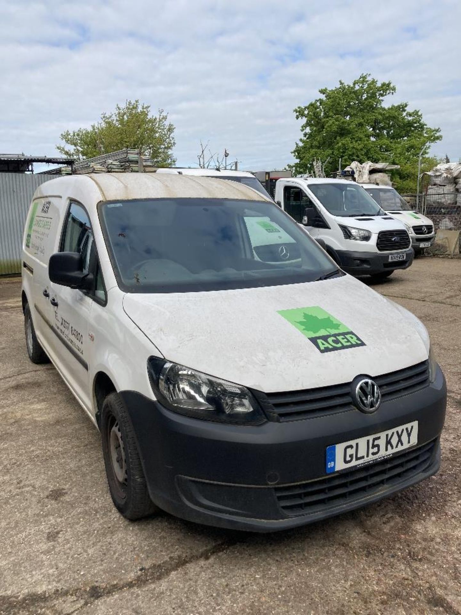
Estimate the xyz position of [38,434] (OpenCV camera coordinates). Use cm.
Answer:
(-137, 90, 386)

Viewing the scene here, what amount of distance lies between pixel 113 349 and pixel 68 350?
111 cm

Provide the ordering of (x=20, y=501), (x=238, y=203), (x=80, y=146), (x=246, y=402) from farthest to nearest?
(x=80, y=146) > (x=238, y=203) > (x=20, y=501) > (x=246, y=402)

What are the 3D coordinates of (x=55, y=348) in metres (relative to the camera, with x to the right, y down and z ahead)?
(-1.37, 0.32, 4.23)

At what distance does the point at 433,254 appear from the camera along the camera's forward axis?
15742mm

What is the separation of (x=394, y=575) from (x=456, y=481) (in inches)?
38.4

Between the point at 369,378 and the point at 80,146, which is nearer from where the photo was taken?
the point at 369,378

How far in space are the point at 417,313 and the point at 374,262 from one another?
275 cm

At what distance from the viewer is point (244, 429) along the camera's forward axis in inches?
87.0

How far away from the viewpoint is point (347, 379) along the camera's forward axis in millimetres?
2355

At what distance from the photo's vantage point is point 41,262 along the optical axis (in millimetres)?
4500

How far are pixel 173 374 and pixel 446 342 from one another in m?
4.51

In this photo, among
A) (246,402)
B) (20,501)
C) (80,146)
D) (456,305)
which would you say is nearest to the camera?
(246,402)

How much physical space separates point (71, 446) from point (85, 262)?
1.27 m

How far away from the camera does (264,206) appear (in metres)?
3.96

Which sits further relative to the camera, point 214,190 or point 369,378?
point 214,190

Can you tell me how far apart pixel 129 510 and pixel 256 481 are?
78 centimetres

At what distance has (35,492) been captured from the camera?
121 inches

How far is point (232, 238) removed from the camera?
3.45 m

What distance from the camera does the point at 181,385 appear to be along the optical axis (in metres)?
2.29

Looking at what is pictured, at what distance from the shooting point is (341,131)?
48.6 m

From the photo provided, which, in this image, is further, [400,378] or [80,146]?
[80,146]

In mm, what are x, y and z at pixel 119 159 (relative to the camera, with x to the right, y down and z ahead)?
(-3667, -4871, 17875)
